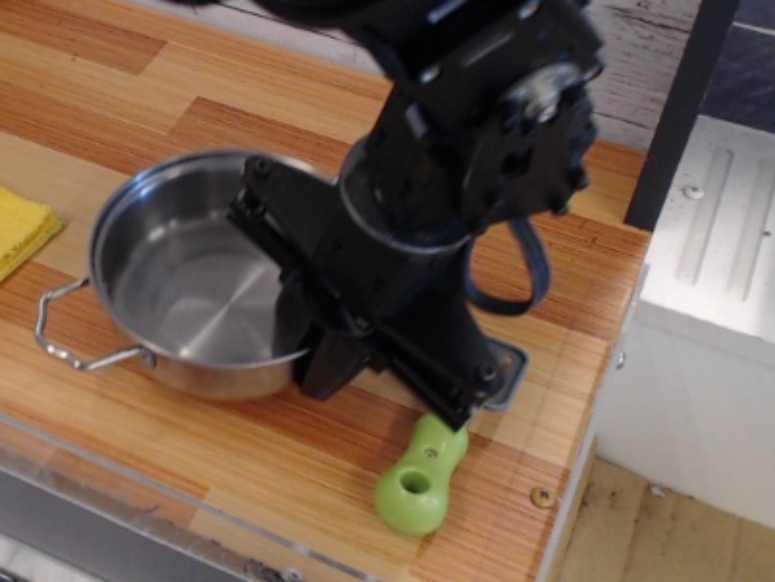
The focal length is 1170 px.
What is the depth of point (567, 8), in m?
0.229
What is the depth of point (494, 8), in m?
0.223
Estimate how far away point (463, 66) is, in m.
0.232
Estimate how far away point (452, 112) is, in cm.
25.0
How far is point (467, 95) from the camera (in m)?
0.243
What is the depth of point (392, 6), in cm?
19.1
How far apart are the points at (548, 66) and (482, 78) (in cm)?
1.6
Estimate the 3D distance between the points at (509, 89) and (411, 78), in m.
0.028
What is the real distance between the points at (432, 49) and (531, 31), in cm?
2.0
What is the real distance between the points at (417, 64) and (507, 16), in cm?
1.9
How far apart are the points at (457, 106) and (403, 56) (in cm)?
2.1
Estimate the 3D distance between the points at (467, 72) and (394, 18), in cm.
2.4
